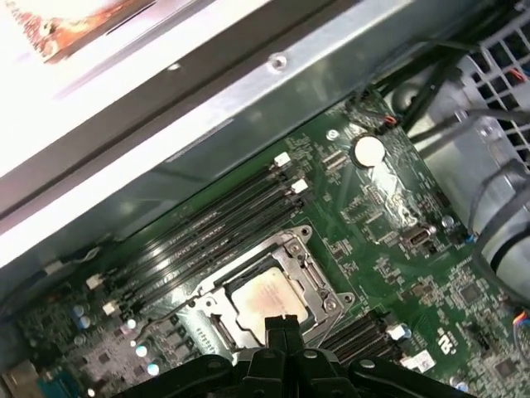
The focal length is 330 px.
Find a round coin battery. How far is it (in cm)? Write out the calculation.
Position in the image: (368, 151)
Opposite edges: (353, 160), (382, 142)
Span in pixels = √((382 − 353)² + (160 − 142)²) = 34 px
Physical span ≈ 2.3 cm
Depth = focal length × physical span / span in pixels = 330 × 2.3 / 34 = 22.3 cm
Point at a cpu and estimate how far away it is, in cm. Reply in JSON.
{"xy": [267, 299], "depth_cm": 22.1}
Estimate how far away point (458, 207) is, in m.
0.240
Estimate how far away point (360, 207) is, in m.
0.229
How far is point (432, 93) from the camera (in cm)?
23.4
